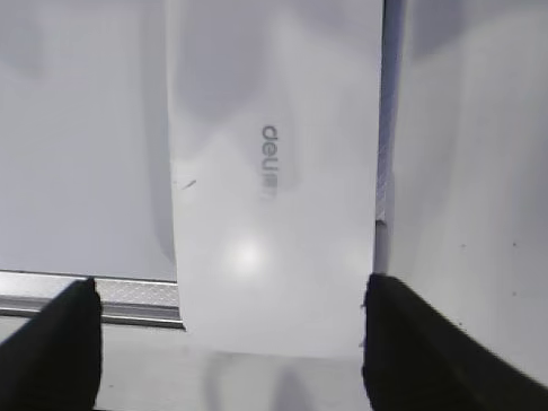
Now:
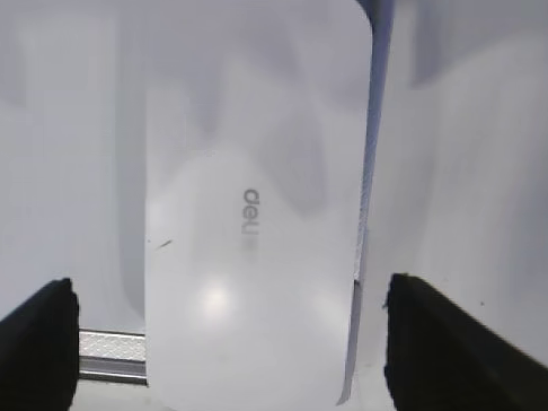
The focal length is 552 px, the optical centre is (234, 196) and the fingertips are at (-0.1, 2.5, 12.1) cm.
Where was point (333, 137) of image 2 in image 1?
[348, 74]
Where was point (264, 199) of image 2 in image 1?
[282, 136]
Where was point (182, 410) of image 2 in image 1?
[219, 349]
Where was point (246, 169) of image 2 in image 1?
[263, 107]
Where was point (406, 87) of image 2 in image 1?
[425, 51]
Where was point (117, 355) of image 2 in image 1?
[155, 301]
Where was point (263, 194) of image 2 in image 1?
[281, 131]
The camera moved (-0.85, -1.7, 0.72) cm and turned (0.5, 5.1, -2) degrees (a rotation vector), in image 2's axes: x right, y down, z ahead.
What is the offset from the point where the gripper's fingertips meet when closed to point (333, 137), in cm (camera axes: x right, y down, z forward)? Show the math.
Match in image 1: (348, 74)
Lens distortion: small
Without the rotation = (348, 74) rotated by (-0.5, -5.1, 2) degrees = (301, 84)
Disparity in y = 84 - 137 = -53 px
Pixels from centre = 84 - 196 = -112 px
Depth = (focal length * move down - pixels from centre * move ahead) / disparity = (552 * (-1.7) - (-112) * 0.72) / (-53) = (-938.4 - (-80.64)) / (-53) = -857.76 / (-53) = 16.2 cm
Right of the camera = (x - centre x) * depth / focal length = (333 - 234) * 16.2 / 552 = 2.9 cm
Down from the camera = (y - centre y) * depth / focal length = (137 - 196) * 16.2 / 552 = -1.7 cm
Offset = (right, down, depth) - fingertips = (2.9, -1.7, 16.2) - (-0.1, 2.5, 12.1) = (3.0, -4.2, 4.1) cm
Would closing now pinch that exact spot? no
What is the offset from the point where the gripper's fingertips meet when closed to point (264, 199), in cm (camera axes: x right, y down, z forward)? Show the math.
Match in image 1: (282, 136)
Lens distortion: small
Without the rotation = (282, 136) rotated by (-0.5, -5.1, 2) degrees = (235, 142)
Disparity in y = 142 - 199 = -57 px
Pixels from centre = 142 - 196 = -54 px
Depth = (focal length * move down - pixels from centre * move ahead) / disparity = (552 * (-1.7) - (-54) * 0.72) / (-57) = (-938.4 - (-38.88)) / (-57) = -899.52 / (-57) = 15.8 cm
Right of the camera = (x - centre x) * depth / focal length = (264 - 234) * 15.8 / 552 = 0.9 cm
Down from the camera = (y - centre y) * depth / focal length = (199 - 196) * 15.8 / 552 = 0.1 cm
Offset = (right, down, depth) - fingertips = (0.9, 0.1, 15.8) - (-0.1, 2.5, 12.1) = (1.0, -2.4, 3.7) cm
Would closing now pinch that exact spot? no
